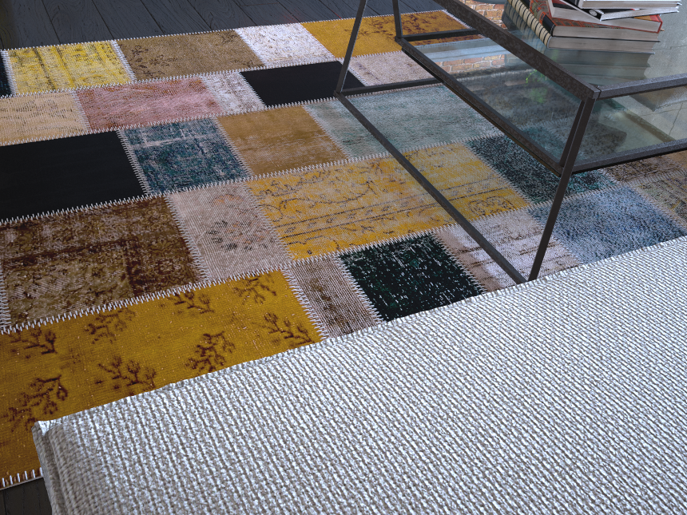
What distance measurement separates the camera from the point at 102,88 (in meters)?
1.82

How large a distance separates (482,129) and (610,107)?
35cm

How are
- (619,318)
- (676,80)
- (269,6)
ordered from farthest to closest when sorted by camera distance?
(269,6) > (676,80) > (619,318)

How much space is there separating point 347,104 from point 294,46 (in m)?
0.43

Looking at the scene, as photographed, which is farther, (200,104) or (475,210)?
(200,104)

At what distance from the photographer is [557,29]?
48.5 inches

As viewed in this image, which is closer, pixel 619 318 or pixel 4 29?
pixel 619 318

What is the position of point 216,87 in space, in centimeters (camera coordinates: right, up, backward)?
(-34, 45, -188)

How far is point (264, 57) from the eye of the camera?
81.1 inches

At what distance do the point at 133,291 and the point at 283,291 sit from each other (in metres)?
0.26

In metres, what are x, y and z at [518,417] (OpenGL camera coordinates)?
(0.16, -0.14, -0.63)

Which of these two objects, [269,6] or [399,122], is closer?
[399,122]

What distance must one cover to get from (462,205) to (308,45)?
2.89 feet

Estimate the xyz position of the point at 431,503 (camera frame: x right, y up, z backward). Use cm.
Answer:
(7, -19, -55)

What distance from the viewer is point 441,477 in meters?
0.57

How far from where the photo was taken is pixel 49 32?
2.08 meters

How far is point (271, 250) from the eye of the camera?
1372 millimetres

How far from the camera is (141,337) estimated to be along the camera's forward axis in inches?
45.9

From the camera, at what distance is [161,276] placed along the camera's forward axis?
4.21ft

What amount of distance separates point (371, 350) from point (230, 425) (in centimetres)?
17

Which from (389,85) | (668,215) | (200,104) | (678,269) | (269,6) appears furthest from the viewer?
(269,6)

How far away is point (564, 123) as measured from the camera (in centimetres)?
150

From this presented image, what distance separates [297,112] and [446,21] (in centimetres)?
89
